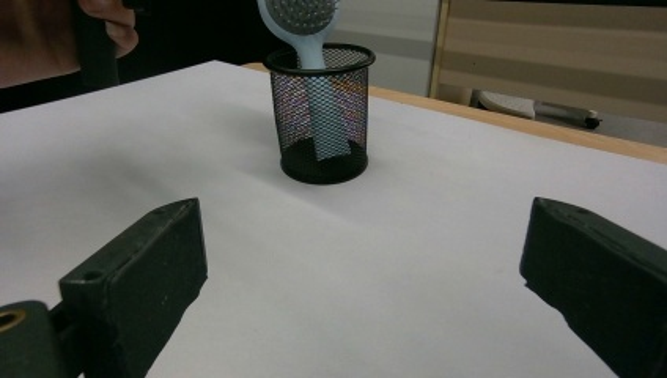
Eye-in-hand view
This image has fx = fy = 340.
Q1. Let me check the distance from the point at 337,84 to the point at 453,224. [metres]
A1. 0.134 metres

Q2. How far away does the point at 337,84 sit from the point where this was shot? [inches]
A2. 9.9 inches

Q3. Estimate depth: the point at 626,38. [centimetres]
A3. 104.8 centimetres

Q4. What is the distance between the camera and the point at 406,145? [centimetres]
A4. 35.5 centimetres

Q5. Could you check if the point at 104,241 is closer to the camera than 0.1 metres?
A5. no

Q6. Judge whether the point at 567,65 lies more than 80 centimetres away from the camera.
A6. yes

